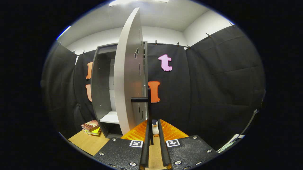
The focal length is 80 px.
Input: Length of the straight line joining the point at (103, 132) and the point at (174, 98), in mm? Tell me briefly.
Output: The Euclidean distance from the point at (103, 132) to the point at (174, 98) measures 1037 millimeters.
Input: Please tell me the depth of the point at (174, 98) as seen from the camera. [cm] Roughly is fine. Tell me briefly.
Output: Seen from the camera, the point at (174, 98) lies at a depth of 114 centimeters.
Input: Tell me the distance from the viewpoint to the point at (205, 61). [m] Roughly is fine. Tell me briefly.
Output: The distance from the camera to the point at (205, 61) is 0.90 meters.
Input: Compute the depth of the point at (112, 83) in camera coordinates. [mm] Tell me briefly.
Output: The point at (112, 83) sits 676 millimeters from the camera.
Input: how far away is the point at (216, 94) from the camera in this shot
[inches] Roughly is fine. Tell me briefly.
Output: In camera coordinates, the point at (216, 94) has a depth of 31 inches.
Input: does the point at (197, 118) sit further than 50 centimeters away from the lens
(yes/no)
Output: Yes
